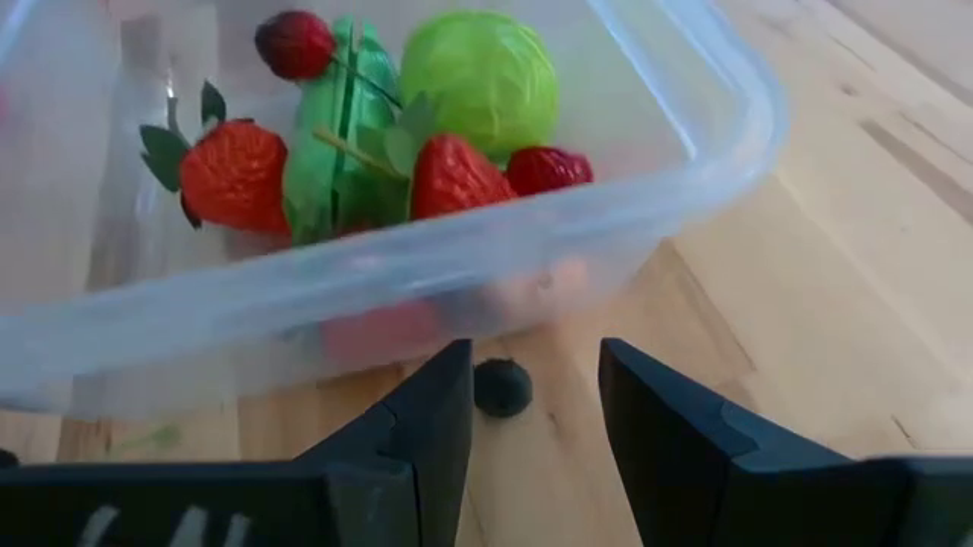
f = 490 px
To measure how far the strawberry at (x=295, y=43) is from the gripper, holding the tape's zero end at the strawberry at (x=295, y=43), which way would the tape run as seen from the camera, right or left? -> right
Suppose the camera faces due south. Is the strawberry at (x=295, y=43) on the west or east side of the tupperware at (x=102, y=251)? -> west
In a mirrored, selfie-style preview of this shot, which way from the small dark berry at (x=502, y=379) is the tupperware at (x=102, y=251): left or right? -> right
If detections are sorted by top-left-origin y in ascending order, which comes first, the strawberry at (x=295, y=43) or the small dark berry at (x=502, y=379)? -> the strawberry
